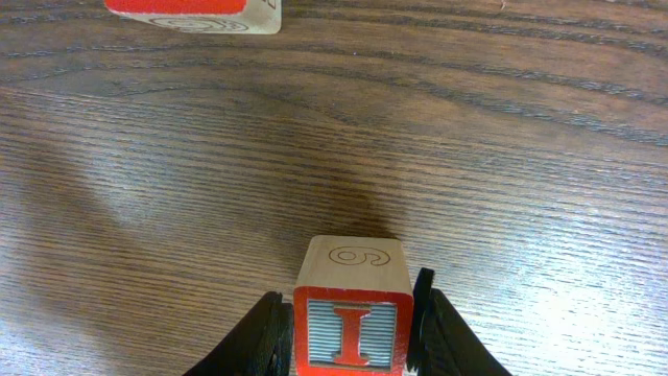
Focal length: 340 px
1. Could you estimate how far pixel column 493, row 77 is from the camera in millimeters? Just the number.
93
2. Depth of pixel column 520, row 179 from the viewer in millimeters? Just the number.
101
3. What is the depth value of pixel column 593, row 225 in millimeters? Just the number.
103
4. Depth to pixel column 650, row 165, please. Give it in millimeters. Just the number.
96
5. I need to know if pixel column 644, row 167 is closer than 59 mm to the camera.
no
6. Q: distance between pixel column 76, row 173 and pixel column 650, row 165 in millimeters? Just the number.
180
